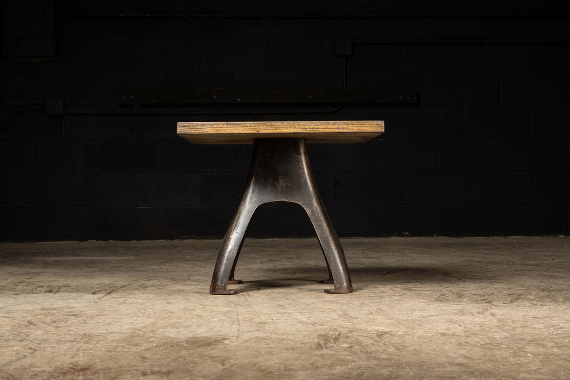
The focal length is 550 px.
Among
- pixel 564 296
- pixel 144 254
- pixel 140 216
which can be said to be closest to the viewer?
pixel 564 296

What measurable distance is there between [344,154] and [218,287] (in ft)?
6.97

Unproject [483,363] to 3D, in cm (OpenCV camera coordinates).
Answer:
(39, 34, 109)

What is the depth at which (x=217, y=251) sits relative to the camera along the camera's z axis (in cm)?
316

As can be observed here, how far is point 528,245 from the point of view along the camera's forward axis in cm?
335

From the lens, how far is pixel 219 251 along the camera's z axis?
6.15 feet

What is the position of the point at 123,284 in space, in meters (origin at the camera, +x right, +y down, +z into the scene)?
(-0.60, 0.35, 2.06)

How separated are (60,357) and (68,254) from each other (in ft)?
6.66

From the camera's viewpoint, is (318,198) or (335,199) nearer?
(318,198)

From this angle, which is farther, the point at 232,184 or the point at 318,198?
the point at 232,184

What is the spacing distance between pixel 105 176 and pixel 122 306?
224cm

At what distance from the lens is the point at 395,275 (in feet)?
7.27

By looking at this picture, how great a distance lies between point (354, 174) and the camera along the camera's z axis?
12.4 feet

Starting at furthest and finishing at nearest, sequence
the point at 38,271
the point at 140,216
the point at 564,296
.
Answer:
the point at 140,216 → the point at 38,271 → the point at 564,296

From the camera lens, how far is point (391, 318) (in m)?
1.48

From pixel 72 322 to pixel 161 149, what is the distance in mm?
2398

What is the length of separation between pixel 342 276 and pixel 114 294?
769mm

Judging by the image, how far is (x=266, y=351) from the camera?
1.18 meters

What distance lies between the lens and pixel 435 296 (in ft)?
5.85

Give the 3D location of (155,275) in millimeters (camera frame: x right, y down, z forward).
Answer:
(-535, 354, 2275)

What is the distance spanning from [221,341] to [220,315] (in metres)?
0.28

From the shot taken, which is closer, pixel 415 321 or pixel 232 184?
pixel 415 321

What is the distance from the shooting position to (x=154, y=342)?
1.26m
